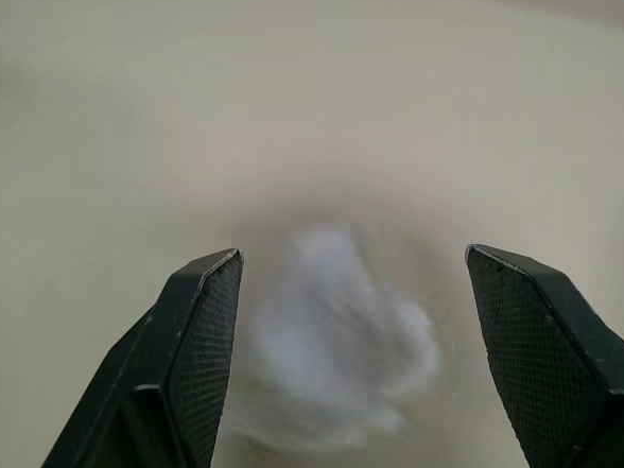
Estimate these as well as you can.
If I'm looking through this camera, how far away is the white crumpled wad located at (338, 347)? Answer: It's roughly 0.111 m from the lens.
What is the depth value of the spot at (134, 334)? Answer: It's roughly 0.064 m from the lens.
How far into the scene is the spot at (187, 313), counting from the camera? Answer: It's about 0.067 m away.
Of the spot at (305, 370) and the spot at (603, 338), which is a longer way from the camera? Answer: The spot at (305, 370) is deeper.
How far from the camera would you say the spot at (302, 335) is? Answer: 0.113 m or so.
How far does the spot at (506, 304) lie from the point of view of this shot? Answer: 0.081 m, roughly.
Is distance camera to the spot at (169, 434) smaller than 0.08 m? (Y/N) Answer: Y
